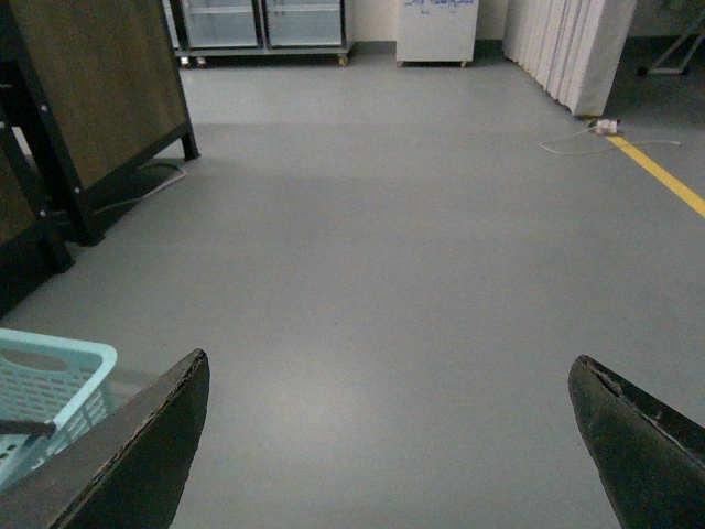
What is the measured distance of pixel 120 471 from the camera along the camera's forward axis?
0.220ft

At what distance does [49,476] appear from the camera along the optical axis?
0.063 m

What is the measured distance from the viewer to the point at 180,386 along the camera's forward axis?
0.083 metres

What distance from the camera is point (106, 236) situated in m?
1.223

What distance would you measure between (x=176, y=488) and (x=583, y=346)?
892 mm

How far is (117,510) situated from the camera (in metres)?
0.067

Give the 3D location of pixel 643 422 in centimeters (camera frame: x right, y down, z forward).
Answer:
(5.1, 2.7, 7.7)

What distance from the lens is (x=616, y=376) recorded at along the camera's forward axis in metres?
0.089

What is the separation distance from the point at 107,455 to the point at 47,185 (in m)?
1.291

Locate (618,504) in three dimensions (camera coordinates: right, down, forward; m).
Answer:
(0.051, 0.045, 0.084)

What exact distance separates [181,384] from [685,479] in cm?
8.8

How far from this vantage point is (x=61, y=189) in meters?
1.105

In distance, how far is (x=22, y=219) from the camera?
1001 mm

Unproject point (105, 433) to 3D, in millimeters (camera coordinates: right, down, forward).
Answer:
(-40, 27, 71)

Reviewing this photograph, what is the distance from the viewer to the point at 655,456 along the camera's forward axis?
75 mm

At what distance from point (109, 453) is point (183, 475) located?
2.4 centimetres
